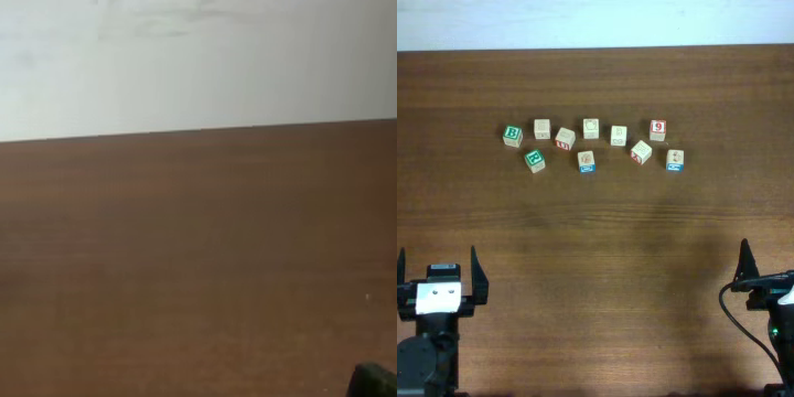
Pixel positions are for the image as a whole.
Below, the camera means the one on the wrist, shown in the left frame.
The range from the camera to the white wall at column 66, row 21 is 551 mm.
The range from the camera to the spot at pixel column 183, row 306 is 367 mm.
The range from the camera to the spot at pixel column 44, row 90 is 584 mm.
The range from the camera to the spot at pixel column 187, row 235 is 443 mm.
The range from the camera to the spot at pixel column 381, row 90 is 658 mm.
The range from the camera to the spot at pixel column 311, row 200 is 501 mm.
